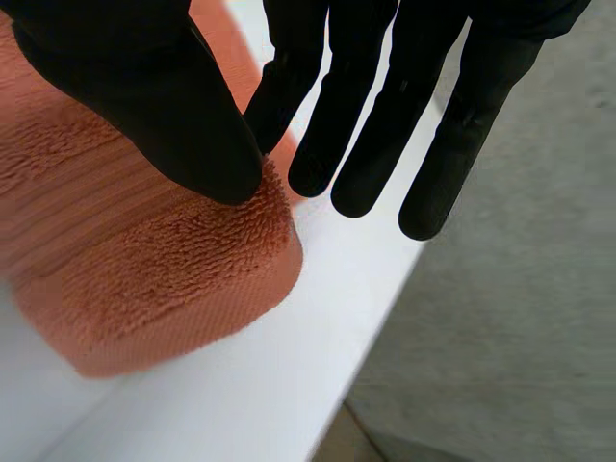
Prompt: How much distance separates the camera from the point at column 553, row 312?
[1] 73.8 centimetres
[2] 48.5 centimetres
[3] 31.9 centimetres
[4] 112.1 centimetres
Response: [1] 73.8 centimetres

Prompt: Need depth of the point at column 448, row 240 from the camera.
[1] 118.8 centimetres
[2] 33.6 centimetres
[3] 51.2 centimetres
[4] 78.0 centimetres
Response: [4] 78.0 centimetres

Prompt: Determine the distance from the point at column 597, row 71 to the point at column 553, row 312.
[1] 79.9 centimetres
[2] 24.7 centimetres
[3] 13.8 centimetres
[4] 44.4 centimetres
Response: [4] 44.4 centimetres

